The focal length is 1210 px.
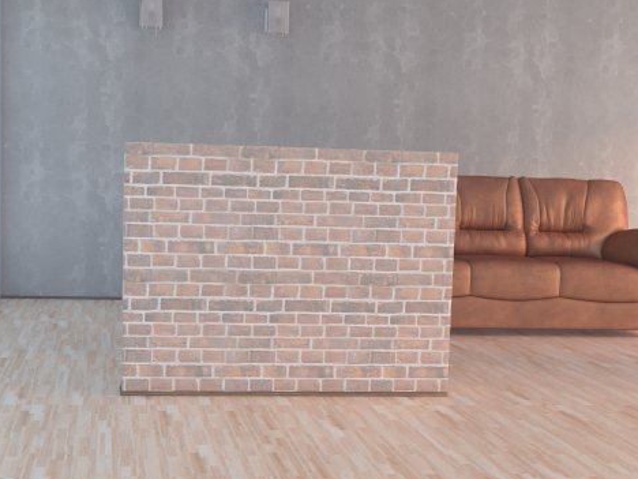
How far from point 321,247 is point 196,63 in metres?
3.81

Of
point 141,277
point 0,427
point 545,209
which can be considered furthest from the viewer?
point 545,209

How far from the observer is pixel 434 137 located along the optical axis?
352 inches

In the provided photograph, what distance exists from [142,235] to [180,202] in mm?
209

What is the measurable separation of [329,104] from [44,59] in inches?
79.9

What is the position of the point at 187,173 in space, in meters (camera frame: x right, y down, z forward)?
(-0.55, -0.27, 5.03)

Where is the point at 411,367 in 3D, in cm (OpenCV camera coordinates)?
(40, 56, 524)

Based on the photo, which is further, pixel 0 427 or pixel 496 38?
pixel 496 38

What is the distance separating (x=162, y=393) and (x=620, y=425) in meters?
1.88

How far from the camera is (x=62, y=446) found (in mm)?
4077

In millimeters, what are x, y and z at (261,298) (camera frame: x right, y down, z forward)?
(-246, 249, 5113)

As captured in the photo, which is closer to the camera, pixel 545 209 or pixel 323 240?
pixel 323 240

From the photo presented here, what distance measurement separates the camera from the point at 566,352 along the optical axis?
6734mm

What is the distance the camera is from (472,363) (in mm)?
6226

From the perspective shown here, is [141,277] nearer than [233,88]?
Yes

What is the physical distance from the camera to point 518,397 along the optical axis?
5301mm

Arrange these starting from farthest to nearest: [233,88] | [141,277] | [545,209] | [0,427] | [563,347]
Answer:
[233,88]
[545,209]
[563,347]
[141,277]
[0,427]

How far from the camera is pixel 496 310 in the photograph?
729 centimetres

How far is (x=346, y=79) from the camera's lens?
8.81 metres

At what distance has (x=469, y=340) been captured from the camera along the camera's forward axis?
710cm

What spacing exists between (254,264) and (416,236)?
0.71 meters

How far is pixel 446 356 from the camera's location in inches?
207

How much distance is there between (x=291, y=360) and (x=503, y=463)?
134cm
